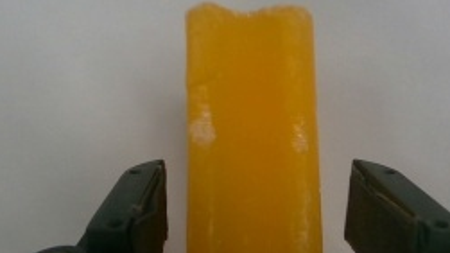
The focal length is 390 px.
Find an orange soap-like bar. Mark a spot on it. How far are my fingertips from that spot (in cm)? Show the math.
Where the fingertips would meet: pixel (256, 191), depth ≈ 11.2 cm
Orange soap-like bar: pixel (253, 243), depth ≈ 7.1 cm
Ahead = object depth − fingertip depth = 7.1 − 11.2 = -4.1 cm
Right of the fingertips ≈ -0.4 cm
Down from the fingertips ≈ 0.7 cm
Distance = √(ahead² + right² + down²) = √((-4.1)² + (-0.4)² + 0.7²) = 4.2 cm
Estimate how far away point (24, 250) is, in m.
0.145
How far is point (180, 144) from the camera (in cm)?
14.9
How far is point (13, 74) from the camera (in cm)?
15.0
